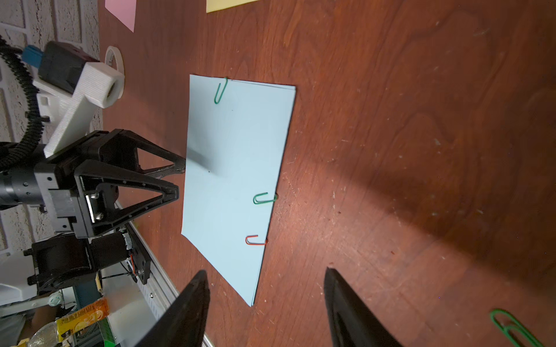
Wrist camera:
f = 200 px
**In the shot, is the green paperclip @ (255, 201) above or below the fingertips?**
above

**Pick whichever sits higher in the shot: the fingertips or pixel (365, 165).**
pixel (365, 165)

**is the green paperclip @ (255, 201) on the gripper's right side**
no

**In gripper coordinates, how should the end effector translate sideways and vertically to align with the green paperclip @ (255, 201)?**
left: 0.5 in; down: 0.8 in

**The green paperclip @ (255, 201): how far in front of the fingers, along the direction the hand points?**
about 3.7 in

